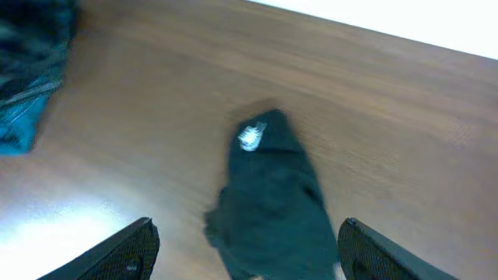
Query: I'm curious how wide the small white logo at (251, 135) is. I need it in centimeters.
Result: Roughly 3.3 centimeters.
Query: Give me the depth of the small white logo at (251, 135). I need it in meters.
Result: 0.383 meters.
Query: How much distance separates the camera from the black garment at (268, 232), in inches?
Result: It's 13.2 inches away.
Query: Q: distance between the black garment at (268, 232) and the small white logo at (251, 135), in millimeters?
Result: My estimate is 139 millimeters.
